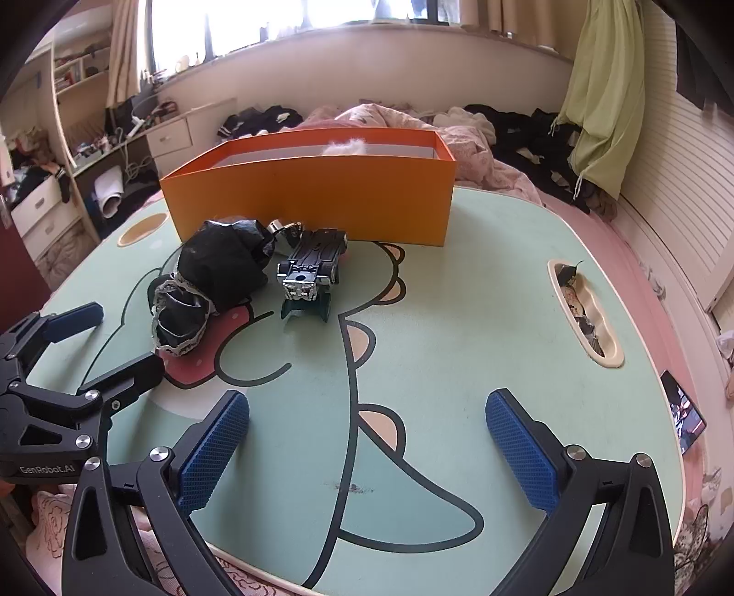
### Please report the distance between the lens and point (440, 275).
180 millimeters.

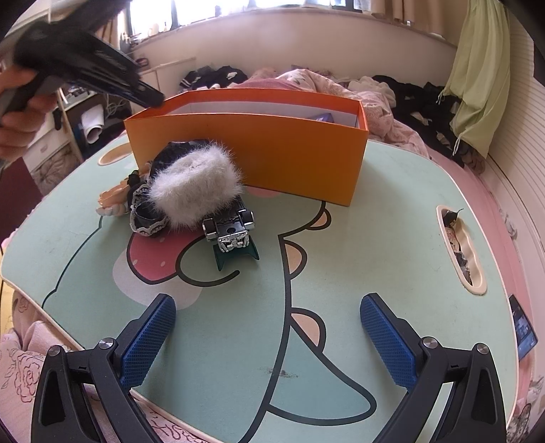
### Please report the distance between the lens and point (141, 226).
133 millimeters.

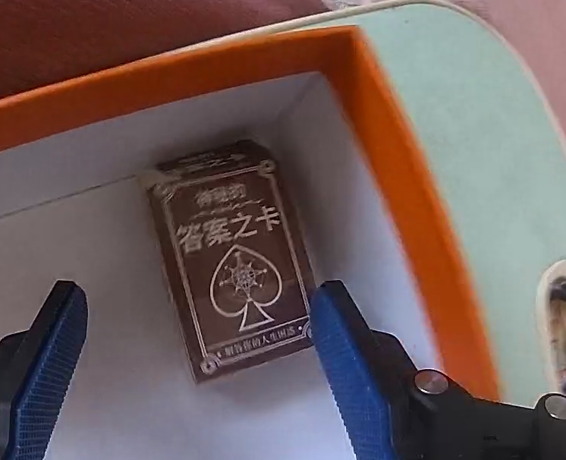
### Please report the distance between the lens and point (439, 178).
175 millimeters.

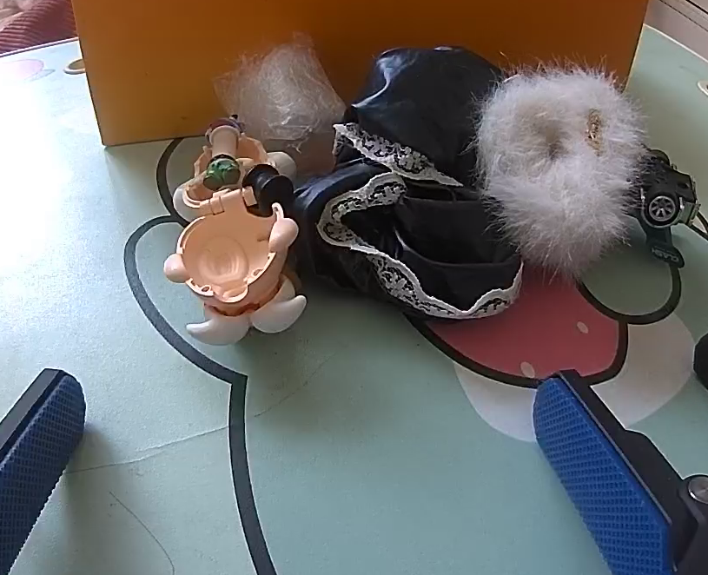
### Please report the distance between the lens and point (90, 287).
137 millimeters.

